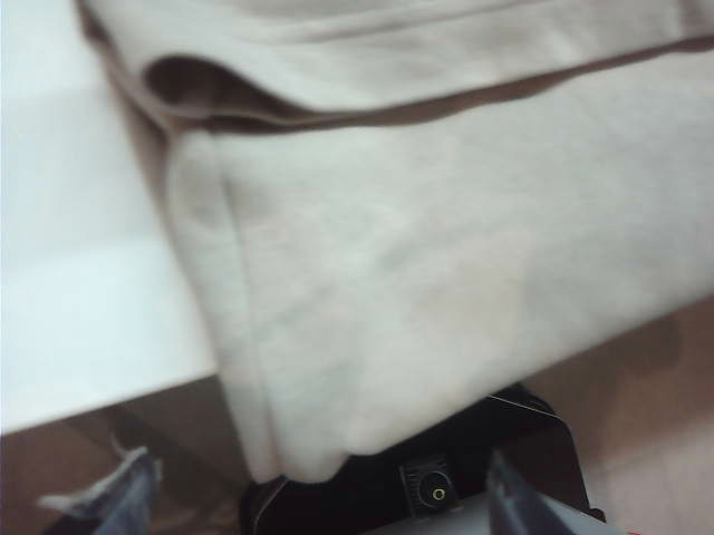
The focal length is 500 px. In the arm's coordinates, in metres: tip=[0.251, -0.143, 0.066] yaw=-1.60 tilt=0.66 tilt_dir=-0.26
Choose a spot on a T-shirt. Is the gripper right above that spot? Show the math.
T-shirt: at (425, 255)
Going straight down, the gripper lands at: (305, 436)
Gap right in the image ≈ 0.032 m
Gap up in the image ≈ 0.049 m
Image right, in the arm's axes = (cos(yaw), sin(yaw)) = (cos(-1.60), sin(-1.60)) = (-0.029, -1.000)
Image up, in the arm's axes = (-sin(yaw), cos(yaw)) = (1.000, -0.029)
Move = gap right × image right + gap up × image up = 0.032 × (-0.029, -1.000) + 0.049 × (1.000, -0.029) = (0.048, -0.033) m
New position = tip + move = (0.251, -0.143) + (0.048, -0.033) = (0.299, -0.176) m
Length of the move = √(0.048² + (-0.033)²) = 0.058 m
Lined up (within 0.02 m)? 0.058 ≥ 0.02, so no
